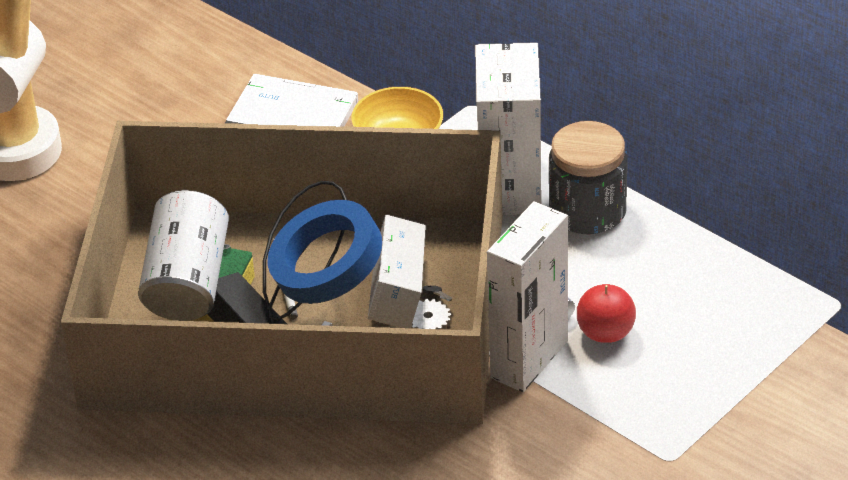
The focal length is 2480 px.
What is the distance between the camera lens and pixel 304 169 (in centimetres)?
259.1

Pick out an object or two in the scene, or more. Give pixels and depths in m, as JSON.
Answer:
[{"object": "box", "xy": [528, 296], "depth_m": 2.355}, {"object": "can", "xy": [183, 256], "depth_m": 2.385}]

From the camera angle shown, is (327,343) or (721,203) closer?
(327,343)

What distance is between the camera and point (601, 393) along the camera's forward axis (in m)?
2.426

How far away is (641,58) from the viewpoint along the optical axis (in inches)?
117.01

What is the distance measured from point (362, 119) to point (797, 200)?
1.817 feet

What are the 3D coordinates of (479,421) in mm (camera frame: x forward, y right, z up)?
(2400, 54, -176)

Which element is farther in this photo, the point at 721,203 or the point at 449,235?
the point at 721,203

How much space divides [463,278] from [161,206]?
0.329 m

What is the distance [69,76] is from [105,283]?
400 millimetres

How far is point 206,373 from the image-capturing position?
2.388 meters

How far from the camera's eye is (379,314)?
7.874 feet

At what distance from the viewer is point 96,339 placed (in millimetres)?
2369

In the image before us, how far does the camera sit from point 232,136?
8.427 ft

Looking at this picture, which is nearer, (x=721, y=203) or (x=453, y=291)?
(x=453, y=291)

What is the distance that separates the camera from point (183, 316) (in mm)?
2418

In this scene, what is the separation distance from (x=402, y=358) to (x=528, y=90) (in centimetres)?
34.3

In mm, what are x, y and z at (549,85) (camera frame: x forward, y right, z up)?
(3118, 158, 195)
